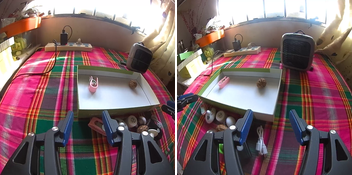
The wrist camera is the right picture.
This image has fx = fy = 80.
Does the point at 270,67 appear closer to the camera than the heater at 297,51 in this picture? Nope
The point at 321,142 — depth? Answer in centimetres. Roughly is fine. 5cm
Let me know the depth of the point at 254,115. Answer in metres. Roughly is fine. 0.16m
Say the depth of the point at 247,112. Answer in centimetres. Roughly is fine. 11cm
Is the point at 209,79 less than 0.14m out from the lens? Nope
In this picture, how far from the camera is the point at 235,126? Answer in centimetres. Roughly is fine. 8cm
